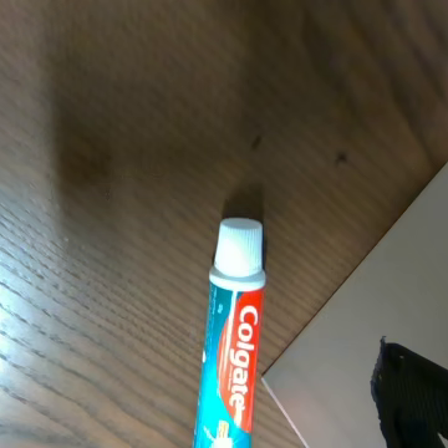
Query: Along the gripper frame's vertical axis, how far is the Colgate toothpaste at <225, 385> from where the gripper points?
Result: 2.2 inches down.
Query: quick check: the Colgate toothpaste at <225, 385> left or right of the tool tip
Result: Right.
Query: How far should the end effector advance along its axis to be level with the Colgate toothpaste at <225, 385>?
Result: 1.8 inches.
